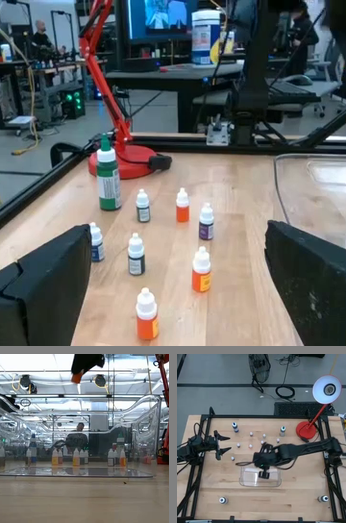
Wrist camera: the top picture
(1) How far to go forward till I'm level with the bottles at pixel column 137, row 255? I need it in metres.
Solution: About 0.193 m.
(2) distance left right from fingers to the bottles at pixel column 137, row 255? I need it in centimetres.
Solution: Close to 2.2 cm to the left.
